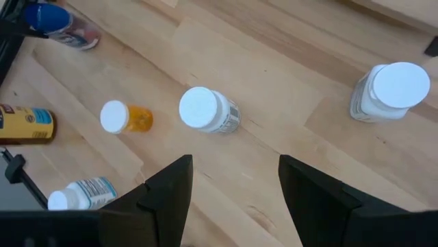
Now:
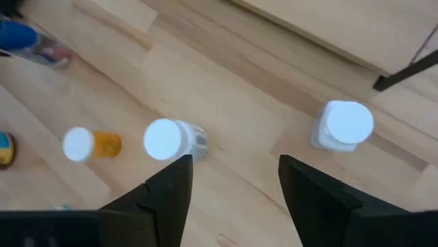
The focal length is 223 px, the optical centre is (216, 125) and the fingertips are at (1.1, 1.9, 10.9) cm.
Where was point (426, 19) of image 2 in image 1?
out of view
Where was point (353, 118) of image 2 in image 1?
[406, 79]
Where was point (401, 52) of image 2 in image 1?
out of view
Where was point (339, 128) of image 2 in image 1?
[388, 92]
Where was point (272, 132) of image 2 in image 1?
[307, 103]
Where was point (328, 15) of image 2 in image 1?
out of view
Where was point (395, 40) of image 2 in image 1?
out of view
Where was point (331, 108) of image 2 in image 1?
[378, 71]
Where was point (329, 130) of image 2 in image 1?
[376, 94]
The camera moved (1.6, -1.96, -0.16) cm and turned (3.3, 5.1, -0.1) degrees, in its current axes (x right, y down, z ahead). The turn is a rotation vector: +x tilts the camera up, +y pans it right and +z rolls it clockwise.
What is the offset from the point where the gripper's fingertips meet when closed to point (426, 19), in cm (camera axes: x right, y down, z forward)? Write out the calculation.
Same point in image 1: out of view, so can't triangulate
Depth by eye ≈ 22.7 cm
Right of the camera = (x - centre x) · depth / focal length = (426 - 216) · 22.7 / 223 = 21.4 cm
Down from the camera = (y - centre y) · depth / focal length = (19 - 125) · 22.7 / 223 = -10.8 cm
Offset = (right, down, depth) - fingertips = (21.4, -10.8, 22.7) - (1.1, 1.9, 10.9) = (20.3, -12.7, 11.8) cm
If I closed now, would that point be between the fingertips? no
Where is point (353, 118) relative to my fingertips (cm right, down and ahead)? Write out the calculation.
Same point in image 1: (406, 79)
Lens distortion: small
Corrected for the turn = (406, 79) rotated by (-3.3, -5.1, 0.1) degrees = (373, 95)
Shift in y = 95 - 118 = -23 px
Pixels from centre = 95 - 125 = -30 px
Depth = (focal length · move down - pixels from centre · move ahead) / shift = (223 · (-1.96) - (-30) · (-0.16)) / (-23) = (-437.08 - 4.8) / (-23) = -441.88 / (-23) = 19.2 cm
Right of the camera = (x - centre x) · depth / focal length = (353 - 216) · 19.2 / 223 = 11.8 cm
Down from the camera = (y - centre y) · depth / focal length = (118 - 125) · 19.2 / 223 = -0.6 cm
Offset = (right, down, depth) - fingertips = (11.8, -0.6, 19.2) - (1.1, 1.9, 10.9) = (10.7, -2.5, 8.3) cm
If I closed now, would that point be between the fingertips? no
